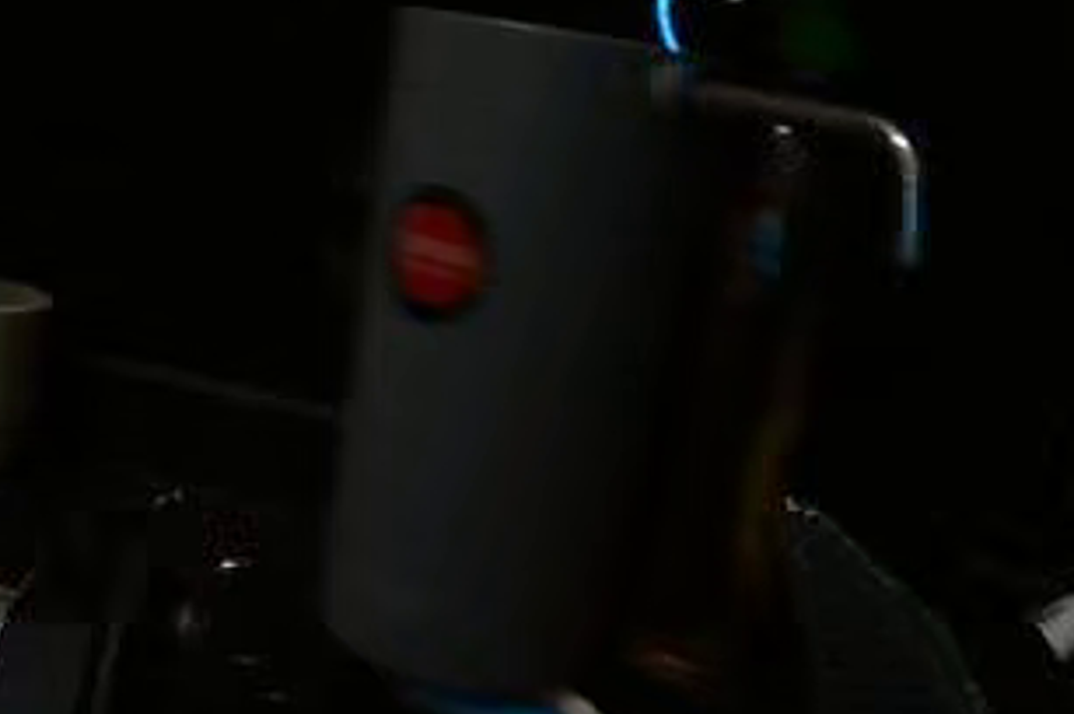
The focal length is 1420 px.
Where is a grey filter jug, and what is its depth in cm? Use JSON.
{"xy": [547, 176], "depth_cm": 47.0}
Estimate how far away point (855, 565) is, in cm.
9.8
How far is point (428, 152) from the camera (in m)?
0.488
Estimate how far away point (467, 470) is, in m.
0.499
